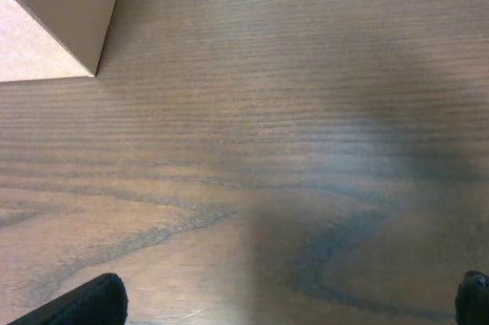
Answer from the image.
- Estimate the straight-line distance from the gripper tips to the box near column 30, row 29. Give it in millimeters. Roughly is fine.
- 214 mm
